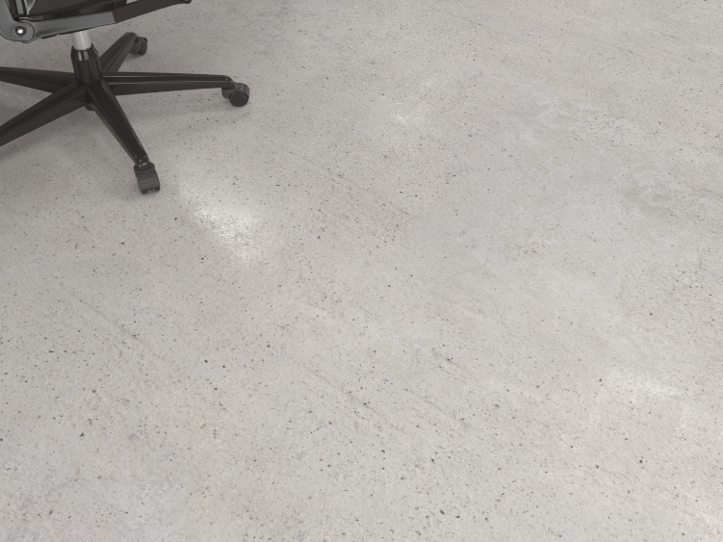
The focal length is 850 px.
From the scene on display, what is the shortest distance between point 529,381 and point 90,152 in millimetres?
1297

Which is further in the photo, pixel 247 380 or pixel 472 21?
pixel 472 21

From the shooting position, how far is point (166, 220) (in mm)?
2043

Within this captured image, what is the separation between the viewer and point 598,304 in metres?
1.84

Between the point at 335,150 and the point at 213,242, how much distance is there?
47cm

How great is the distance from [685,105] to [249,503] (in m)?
1.74

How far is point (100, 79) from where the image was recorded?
227 cm

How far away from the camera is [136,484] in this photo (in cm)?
151

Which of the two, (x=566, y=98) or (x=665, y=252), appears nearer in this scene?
(x=665, y=252)

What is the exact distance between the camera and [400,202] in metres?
2.10

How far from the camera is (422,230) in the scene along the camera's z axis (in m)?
2.02

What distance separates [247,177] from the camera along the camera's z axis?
7.12 ft

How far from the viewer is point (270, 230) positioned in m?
2.02

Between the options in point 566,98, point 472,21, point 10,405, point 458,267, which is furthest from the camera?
point 472,21

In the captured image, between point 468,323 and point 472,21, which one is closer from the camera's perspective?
point 468,323

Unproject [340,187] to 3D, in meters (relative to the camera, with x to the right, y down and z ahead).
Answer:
(-0.05, -0.21, 2.14)

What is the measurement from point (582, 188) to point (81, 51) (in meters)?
1.33

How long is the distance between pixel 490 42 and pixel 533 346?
1329mm

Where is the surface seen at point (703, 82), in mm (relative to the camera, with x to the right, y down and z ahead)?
(1048, -578, 2554)

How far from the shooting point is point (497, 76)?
2566 mm

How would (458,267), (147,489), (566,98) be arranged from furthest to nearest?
(566,98)
(458,267)
(147,489)

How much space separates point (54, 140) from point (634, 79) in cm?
169

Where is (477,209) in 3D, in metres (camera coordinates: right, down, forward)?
(0.28, -0.15, 2.08)
